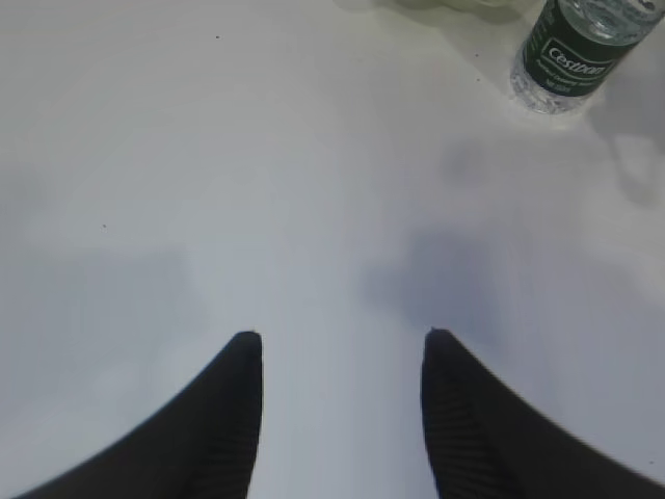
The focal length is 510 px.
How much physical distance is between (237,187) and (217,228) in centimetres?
3.1

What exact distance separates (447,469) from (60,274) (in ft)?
0.949

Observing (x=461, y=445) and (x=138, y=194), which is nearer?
(x=461, y=445)

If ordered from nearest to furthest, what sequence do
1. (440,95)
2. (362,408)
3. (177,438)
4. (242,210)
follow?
(177,438) → (362,408) → (242,210) → (440,95)

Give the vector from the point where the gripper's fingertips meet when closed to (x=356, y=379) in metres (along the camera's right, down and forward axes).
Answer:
(0.012, 0.055, 0.182)

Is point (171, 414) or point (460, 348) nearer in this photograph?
point (171, 414)

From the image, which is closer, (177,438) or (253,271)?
(177,438)

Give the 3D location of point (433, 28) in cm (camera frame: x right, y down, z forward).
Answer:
(7.5, -15.1, 38.2)

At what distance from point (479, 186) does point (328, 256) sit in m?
0.112

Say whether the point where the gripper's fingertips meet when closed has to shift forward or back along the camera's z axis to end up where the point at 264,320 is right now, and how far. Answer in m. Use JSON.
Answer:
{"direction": "forward", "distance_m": 0.191}

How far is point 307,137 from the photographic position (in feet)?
1.152

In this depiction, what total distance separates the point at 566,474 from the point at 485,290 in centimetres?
26.4

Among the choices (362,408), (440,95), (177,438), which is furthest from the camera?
(440,95)

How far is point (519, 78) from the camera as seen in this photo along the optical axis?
354 millimetres

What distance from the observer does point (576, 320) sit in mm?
317

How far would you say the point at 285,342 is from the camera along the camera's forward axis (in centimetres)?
30.8

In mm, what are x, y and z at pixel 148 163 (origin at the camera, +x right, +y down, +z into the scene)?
(-123, -46, 342)

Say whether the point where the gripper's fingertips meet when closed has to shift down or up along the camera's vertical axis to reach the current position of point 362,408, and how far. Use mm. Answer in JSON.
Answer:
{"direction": "down", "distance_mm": 70}

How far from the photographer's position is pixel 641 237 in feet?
1.099

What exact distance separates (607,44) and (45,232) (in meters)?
0.352

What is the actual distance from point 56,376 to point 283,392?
0.431 ft

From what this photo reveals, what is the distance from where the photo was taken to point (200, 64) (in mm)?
367

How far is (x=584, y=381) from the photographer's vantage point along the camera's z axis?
0.306m

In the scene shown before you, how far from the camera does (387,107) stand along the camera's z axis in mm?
360

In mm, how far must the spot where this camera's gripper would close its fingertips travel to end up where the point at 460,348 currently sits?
29

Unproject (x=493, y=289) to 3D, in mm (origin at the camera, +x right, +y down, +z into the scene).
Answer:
(101, 36, 321)

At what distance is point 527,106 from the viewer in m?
0.361
